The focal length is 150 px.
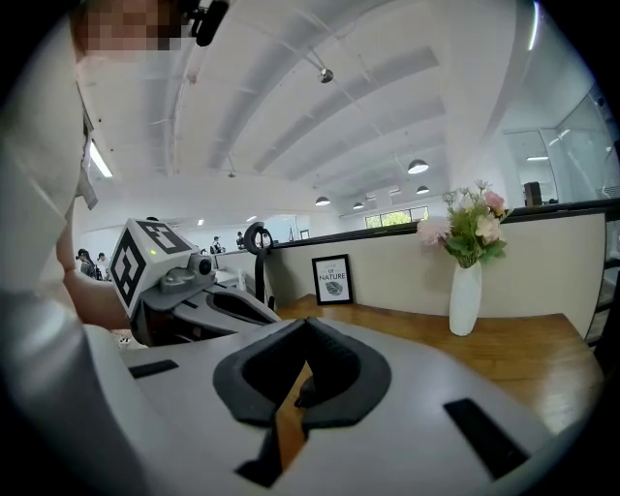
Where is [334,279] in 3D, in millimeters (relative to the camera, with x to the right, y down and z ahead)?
(111, 138, 591)

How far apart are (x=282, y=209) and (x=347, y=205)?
259.7 cm

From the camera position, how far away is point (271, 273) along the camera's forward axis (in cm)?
103.4

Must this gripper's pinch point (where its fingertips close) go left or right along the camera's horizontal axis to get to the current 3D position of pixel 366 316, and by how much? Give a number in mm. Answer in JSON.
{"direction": "right", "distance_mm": 207}

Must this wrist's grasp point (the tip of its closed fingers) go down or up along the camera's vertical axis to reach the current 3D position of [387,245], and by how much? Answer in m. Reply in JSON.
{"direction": "up", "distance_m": 0.055}

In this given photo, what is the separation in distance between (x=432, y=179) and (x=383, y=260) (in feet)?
20.542

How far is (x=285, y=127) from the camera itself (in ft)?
9.376

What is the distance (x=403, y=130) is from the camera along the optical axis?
2738mm

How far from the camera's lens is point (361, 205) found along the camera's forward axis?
5.334 m

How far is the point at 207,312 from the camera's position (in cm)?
10.6

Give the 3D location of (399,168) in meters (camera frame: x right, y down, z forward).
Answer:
(3.174, -2.709, 4.220)

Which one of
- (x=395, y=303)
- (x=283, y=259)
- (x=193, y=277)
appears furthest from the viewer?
(x=283, y=259)

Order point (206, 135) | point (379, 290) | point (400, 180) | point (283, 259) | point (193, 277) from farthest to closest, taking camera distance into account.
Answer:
point (400, 180)
point (206, 135)
point (283, 259)
point (379, 290)
point (193, 277)

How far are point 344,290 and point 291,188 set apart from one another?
5.200 meters

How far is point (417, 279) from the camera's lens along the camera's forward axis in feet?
1.300

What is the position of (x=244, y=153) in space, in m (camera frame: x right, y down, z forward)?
(-1.724, -2.531, 3.414)

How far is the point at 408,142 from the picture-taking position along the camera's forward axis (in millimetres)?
3104

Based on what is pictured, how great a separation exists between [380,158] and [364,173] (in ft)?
2.816

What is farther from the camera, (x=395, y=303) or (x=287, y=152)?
(x=287, y=152)

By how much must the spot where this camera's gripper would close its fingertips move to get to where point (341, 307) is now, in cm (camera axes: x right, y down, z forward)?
(14.1, 19.3, 44.5)

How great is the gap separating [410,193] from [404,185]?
383 mm

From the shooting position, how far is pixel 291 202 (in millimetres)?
5158

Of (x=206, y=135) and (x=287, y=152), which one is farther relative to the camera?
(x=287, y=152)

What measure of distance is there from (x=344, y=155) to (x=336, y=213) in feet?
7.509

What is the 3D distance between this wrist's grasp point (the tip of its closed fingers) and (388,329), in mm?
387

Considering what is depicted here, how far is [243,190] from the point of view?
4.330m

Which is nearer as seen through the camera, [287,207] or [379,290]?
[379,290]
